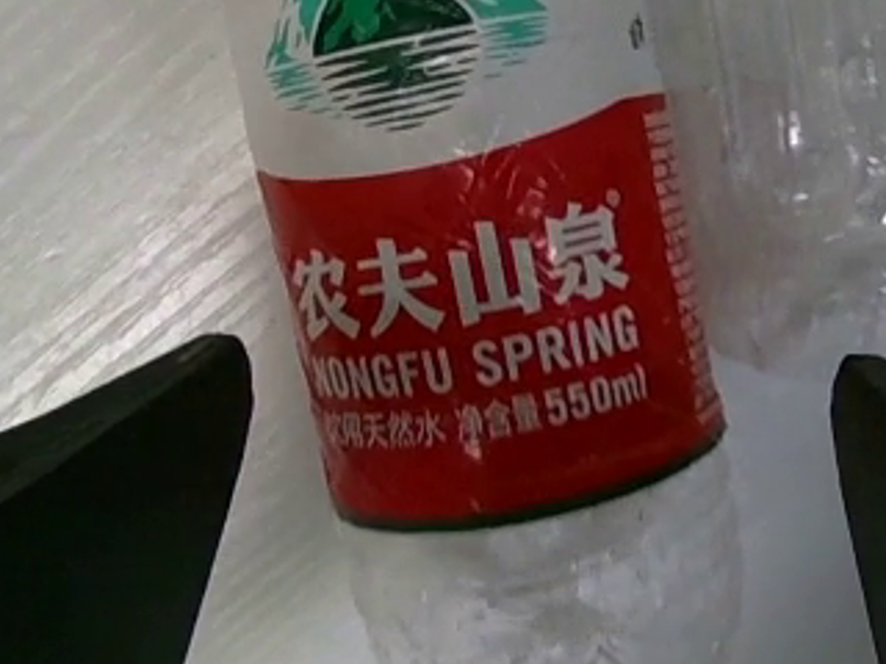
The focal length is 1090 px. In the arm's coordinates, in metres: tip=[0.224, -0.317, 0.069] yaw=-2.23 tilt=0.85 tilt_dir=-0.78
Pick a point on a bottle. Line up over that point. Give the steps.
Bottle: pixel (532, 333)
Going straight down, the gripper lands at: (534, 375)
Gap right in the image: about -0.001 m
Gap up in the image: about 0.007 m
Image right, in the arm's axes = (cos(yaw), sin(yaw)) = (cos(-2.23), sin(-2.23)) = (-0.612, -0.790)
Image up, in the arm's axes = (-sin(yaw), cos(yaw)) = (0.790, -0.612)
Move = gap right * image right + gap up * image up = -0.001 * (-0.612, -0.790) + 0.007 * (0.790, -0.612) = (0.006, -0.003) m
Goal = tip + move = (0.224, -0.317) + (0.006, -0.003) = (0.230, -0.320) m
Length of the move = sqrt(0.006^2 + (-0.003)^2) = 0.007 m
Lined up to begin with (within 0.02 m)? 0.007 < 0.02, so yes
